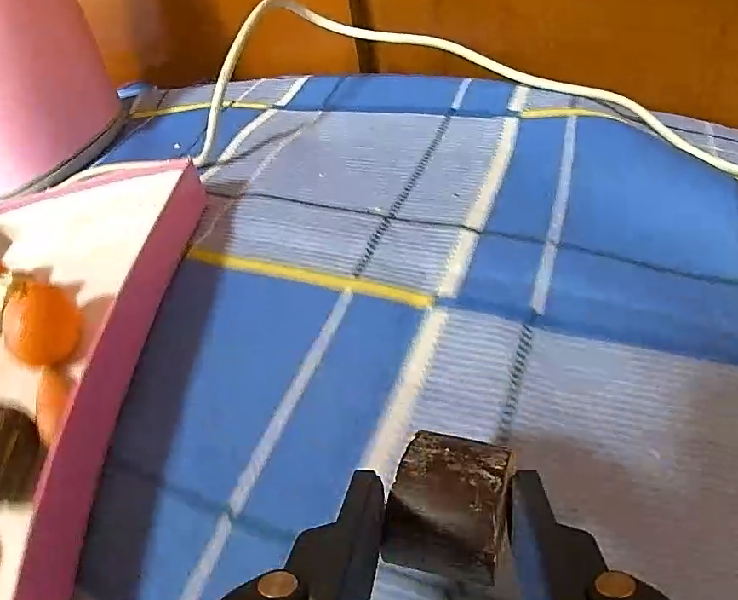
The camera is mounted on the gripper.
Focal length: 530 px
Operator: What is the true 3D distance from the tray at x=114, y=331 to the surface at x=335, y=465, in cm?
Robot: 10.2 cm
Operator: The surface at x=540, y=472 is how far from the camera, in cm?
Robot: 15.3 cm
Operator: How much further from the camera does the surface at x=67, y=131 appear to be than the surface at x=43, y=332, in cm?
Robot: 14.9 cm
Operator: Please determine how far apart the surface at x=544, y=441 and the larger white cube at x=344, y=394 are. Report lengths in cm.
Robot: This image doesn't seem to have a larger white cube in it.
